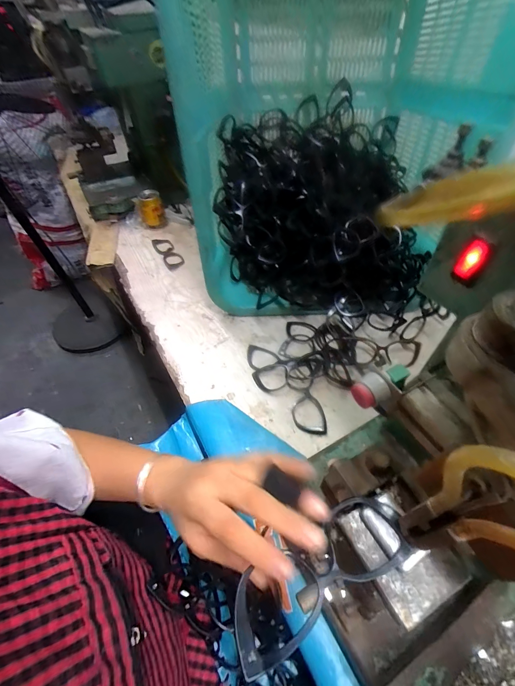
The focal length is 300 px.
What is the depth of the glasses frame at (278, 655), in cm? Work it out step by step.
Endpoints: (237, 650), (398, 515)
Physical span: about 14.9 cm
Span in pixels = sqrt((398 - 237)^2 + (650 - 515)^2) = 210 px
Distance = focal length * physical span / span in pixels = 300 * 14.9 / 210 = 21.3 cm
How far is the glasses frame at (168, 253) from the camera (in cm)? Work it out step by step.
Endpoints: (155, 239), (175, 270)
Physical span: about 10.9 cm
Span in pixels = sqrt((175 - 155)^2 + (270 - 239)^2) = 37 px
Distance = focal length * physical span / span in pixels = 300 * 10.9 / 37 = 88.4 cm
